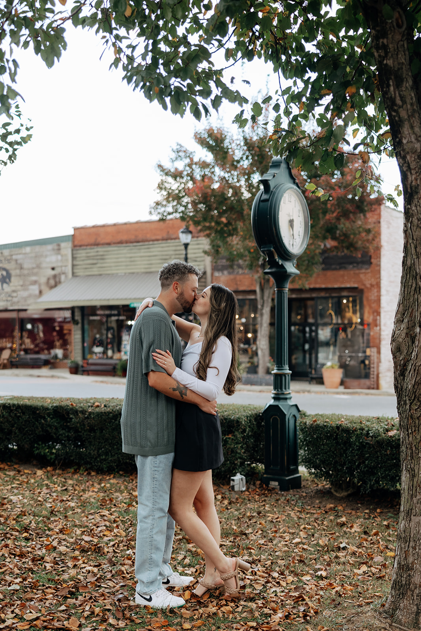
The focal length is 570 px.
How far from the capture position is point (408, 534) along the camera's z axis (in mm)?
3100

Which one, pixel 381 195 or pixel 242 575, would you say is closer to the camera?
pixel 242 575

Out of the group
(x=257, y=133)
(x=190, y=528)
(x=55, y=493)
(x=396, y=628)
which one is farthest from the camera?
(x=257, y=133)

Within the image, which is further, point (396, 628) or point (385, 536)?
point (385, 536)

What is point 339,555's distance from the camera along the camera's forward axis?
4.57 meters

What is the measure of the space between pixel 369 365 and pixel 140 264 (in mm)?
11619

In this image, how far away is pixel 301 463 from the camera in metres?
6.40

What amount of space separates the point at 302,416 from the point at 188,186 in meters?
15.2

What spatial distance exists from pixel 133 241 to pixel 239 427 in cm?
2150

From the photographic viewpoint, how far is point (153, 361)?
11.6ft

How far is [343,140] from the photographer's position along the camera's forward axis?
399 cm

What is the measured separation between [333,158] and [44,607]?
3605 mm

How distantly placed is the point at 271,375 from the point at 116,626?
58.9 feet

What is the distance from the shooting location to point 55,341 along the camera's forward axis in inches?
1192

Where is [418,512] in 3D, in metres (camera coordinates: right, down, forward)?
(1.12, 1.06, 3.07)

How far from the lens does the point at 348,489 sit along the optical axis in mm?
6164

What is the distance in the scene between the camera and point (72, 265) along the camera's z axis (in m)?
28.8

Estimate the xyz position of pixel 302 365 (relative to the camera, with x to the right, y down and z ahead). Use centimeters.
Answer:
(376, 206, 2336)

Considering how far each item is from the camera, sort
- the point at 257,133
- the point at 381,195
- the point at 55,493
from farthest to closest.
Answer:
the point at 257,133 → the point at 55,493 → the point at 381,195

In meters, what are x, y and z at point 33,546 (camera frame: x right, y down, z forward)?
(-1.48, 1.93, 4.76)

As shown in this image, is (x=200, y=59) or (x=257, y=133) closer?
(x=200, y=59)

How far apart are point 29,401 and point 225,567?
5093 millimetres

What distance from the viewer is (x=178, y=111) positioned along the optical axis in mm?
4367
